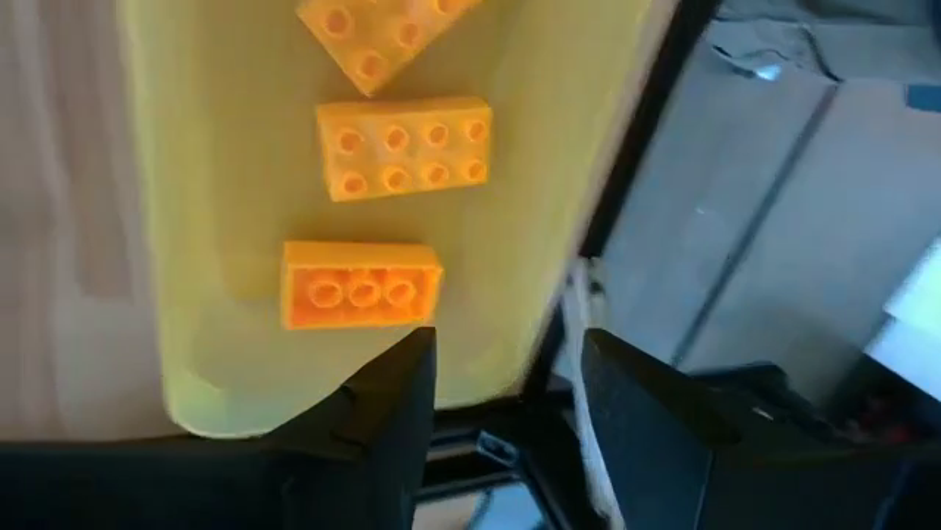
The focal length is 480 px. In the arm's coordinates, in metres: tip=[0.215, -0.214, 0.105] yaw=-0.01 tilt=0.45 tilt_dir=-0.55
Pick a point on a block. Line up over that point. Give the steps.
Block: pixel (355, 284)
Where the gripper would land: (399, 187)
Gap right in the picture: about -0.024 m
Gap up in the picture: about -0.038 m
Picture right, in the arm's axes = (cos(yaw), sin(yaw)) = (cos(-0.01), sin(-0.01)) = (1.000, -0.010)
Picture up, in the arm's axes = (-sin(yaw), cos(yaw)) = (0.010, 1.000)
Move = gap right * picture right + gap up * picture up = -0.024 * (1.000, -0.010) + (-0.038) * (0.010, 1.000) = (-0.024, -0.038) m
Goal = tip + move = (0.215, -0.214) + (-0.024, -0.038) = (0.191, -0.252) m
Length of the move = sqrt((-0.024)^2 + (-0.038)^2) = 0.045 m
Lined up to begin with (within 0.02 m)? 0.045 >= 0.02, so no
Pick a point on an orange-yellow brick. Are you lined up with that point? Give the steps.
Orange-yellow brick: pixel (374, 34)
Where the gripper would land: (399, 187)
Gap right in the picture: about -0.004 m
Gap up in the picture: about 0.056 m
Picture right, in the arm's axes = (cos(yaw), sin(yaw)) = (cos(-0.01), sin(-0.01)) = (1.000, -0.010)
Picture up, in the arm's axes = (-sin(yaw), cos(yaw)) = (0.010, 1.000)
Move = gap right * picture right + gap up * picture up = -0.004 * (1.000, -0.010) + 0.056 * (0.010, 1.000) = (-0.003, 0.056) m
Goal = tip + move = (0.215, -0.214) + (-0.003, 0.056) = (0.212, -0.158) m
Length of the move = sqrt((-0.003)^2 + 0.056^2) = 0.056 m
Lined up (within 0.02 m)? 0.056 >= 0.02, so no
